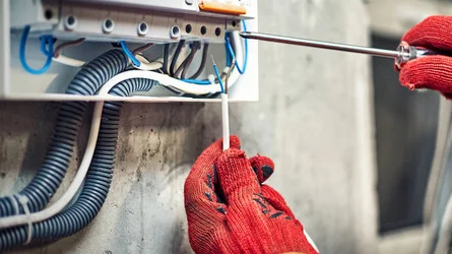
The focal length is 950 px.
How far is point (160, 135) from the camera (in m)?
0.939
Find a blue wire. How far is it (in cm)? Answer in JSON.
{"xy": [233, 53], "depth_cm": 91.7}
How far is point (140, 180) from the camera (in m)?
0.921
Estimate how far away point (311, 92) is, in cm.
108.9
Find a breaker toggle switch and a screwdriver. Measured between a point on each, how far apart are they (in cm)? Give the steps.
Breaker toggle switch: at (221, 8), depth ≈ 85.1 cm
Screwdriver: at (340, 47), depth ≈ 88.6 cm
Offset in the image plane ≈ 11.3 cm
Depth offset = 88.6 - 85.1 = 3.5 cm
Straight-line distance = √(offset in the image plane² + depth offset²) = √(11.3² + 3.5²) = 11.8 cm
